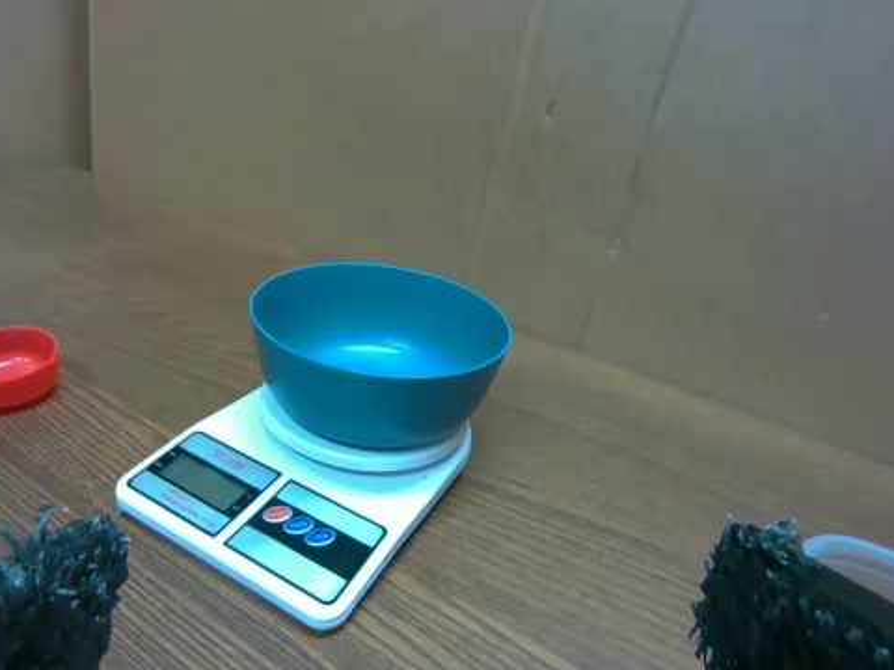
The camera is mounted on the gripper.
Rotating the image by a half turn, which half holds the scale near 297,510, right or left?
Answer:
Right.
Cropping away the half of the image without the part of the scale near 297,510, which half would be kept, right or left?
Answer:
Left.
